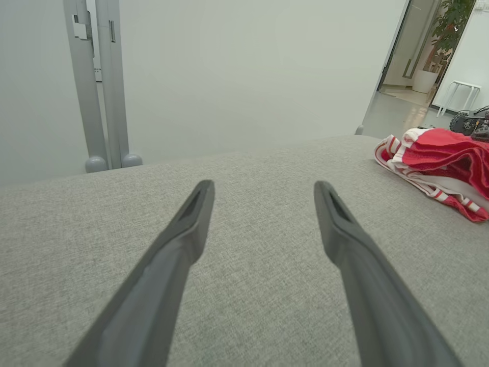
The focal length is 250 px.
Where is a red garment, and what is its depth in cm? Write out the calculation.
Position in the image: (443, 153)
Opposite edges: (465, 181), (480, 141)
Span in the image = √((480 − 465)² + (181 − 141)²) = 43 px
True span ≈ 5.1 cm
Distance from the camera = focal length × true span / span in the image = 250 × 5.1 / 43 = 29.7 cm
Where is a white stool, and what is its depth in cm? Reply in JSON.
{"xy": [459, 83], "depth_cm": 291.6}
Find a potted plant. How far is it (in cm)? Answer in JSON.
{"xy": [450, 31], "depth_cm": 344.5}
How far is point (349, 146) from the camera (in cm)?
46.3
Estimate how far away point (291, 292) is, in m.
0.161
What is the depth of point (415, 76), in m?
3.974
